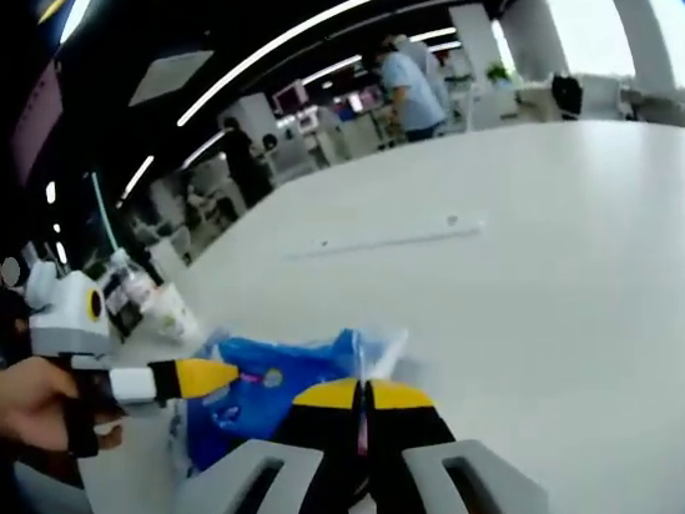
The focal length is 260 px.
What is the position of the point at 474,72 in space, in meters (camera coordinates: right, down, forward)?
(2.420, -3.525, 3.637)

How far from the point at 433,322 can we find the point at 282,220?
0.516 meters

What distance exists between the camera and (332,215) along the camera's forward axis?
0.522 m

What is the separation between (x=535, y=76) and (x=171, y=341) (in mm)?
5745

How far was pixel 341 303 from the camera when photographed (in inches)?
11.16

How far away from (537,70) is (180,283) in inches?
221.90

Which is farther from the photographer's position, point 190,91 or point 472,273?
point 190,91

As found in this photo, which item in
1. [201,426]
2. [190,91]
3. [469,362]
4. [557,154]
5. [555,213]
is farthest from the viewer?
[190,91]

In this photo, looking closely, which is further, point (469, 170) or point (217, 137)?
point (217, 137)

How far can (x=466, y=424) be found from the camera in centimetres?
12.9

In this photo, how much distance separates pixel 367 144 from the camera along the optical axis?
3.315m

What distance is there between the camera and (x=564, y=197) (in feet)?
0.850

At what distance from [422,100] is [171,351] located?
2.065 metres

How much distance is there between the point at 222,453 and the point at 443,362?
197 millimetres

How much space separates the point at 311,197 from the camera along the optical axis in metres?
0.714

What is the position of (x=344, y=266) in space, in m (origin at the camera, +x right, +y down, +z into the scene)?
(0.003, 0.012, 0.345)

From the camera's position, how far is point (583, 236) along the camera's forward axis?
19.6 cm

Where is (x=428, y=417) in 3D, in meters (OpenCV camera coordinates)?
(0.027, 0.052, 0.071)

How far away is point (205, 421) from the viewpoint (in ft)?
0.631

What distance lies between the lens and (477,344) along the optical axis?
17.4cm

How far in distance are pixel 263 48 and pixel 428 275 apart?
4616 millimetres

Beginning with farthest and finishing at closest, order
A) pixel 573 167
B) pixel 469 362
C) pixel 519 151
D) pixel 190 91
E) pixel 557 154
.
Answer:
1. pixel 190 91
2. pixel 519 151
3. pixel 557 154
4. pixel 573 167
5. pixel 469 362
